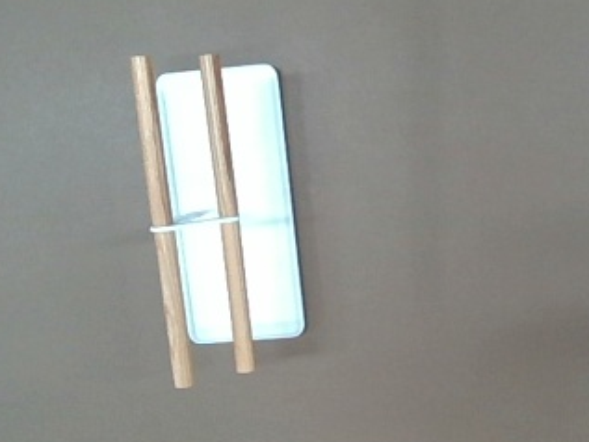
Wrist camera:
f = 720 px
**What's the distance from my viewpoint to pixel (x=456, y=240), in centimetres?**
62.9 centimetres.

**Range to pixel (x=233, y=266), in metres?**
The camera is 0.559 metres from pixel (x=233, y=266).

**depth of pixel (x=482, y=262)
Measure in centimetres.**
It's roughly 62.6 centimetres from the lens.

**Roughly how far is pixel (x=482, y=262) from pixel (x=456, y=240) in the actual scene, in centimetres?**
Around 3.1 centimetres.

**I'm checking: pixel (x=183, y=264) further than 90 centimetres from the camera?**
no

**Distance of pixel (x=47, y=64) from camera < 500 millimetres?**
no

